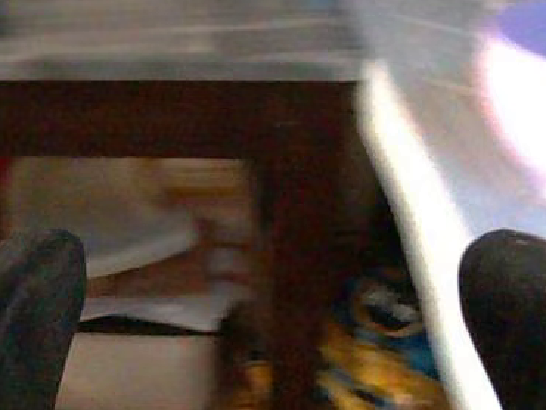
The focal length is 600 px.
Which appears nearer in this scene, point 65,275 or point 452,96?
point 65,275

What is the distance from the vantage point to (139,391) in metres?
0.956

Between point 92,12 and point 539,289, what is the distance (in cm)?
51.9

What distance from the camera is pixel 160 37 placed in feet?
1.538

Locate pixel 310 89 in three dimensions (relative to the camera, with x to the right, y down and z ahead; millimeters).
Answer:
(27, -84, 444)

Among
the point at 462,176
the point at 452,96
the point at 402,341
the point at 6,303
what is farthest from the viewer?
the point at 402,341

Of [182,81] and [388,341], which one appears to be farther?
[388,341]

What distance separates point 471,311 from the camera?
0.099 metres

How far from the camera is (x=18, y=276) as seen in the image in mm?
75

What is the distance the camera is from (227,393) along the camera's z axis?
3.409 ft

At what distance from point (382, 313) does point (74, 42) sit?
0.633 m

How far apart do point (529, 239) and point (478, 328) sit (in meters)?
0.016

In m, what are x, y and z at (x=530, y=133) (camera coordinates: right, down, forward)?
(0.109, -0.030, 0.263)

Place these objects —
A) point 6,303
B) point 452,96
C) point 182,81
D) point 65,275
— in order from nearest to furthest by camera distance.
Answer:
point 6,303, point 65,275, point 452,96, point 182,81

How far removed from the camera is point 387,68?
1.365 ft

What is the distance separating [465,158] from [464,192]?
0.113 ft

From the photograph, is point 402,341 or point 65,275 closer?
point 65,275

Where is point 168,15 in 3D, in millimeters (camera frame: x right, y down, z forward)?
(-90, -163, 520)

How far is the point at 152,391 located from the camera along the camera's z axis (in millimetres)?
956

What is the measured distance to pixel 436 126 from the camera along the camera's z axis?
1.110 ft

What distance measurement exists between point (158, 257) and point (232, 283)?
121 mm

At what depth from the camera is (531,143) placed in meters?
0.265

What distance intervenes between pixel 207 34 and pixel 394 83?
162 millimetres
